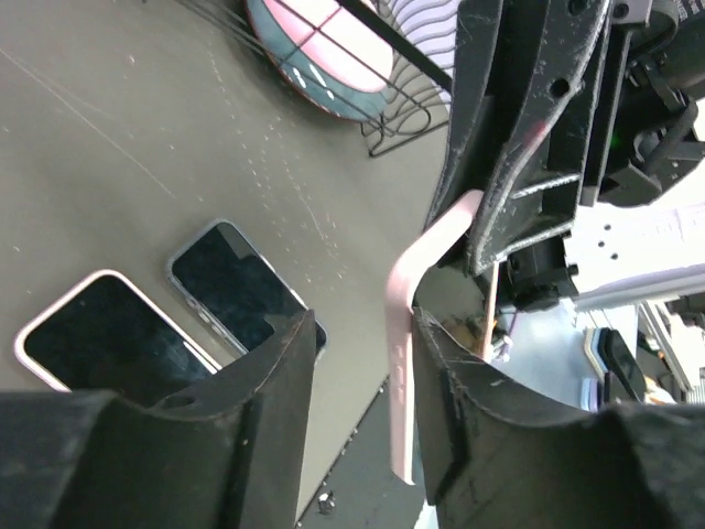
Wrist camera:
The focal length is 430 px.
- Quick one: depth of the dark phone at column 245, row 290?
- By my estimate, the dark phone at column 245, row 290 is 35.7 cm from the camera.
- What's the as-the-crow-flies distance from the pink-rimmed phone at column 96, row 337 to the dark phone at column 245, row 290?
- From the pink-rimmed phone at column 96, row 337 to the dark phone at column 245, row 290 it is 11.6 cm.
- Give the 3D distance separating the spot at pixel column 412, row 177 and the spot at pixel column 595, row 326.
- The estimated distance from the spot at pixel column 595, row 326 to the spot at pixel column 412, row 177 is 60.0 cm.
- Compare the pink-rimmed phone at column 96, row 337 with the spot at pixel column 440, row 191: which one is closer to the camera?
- In this photo, of the pink-rimmed phone at column 96, row 337 and the spot at pixel column 440, row 191, the one closer to the camera is the spot at pixel column 440, row 191.
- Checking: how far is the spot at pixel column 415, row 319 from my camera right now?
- The distance from the camera to the spot at pixel column 415, row 319 is 13.0 cm.
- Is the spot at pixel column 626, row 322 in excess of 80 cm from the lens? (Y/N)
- Y
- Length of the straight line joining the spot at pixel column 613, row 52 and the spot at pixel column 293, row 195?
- The distance separating the spot at pixel column 613, row 52 and the spot at pixel column 293, row 195 is roughly 30.7 cm.
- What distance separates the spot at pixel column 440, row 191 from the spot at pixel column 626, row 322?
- distance from the spot at pixel column 440, row 191 to the spot at pixel column 626, row 322 is roughly 113.2 cm
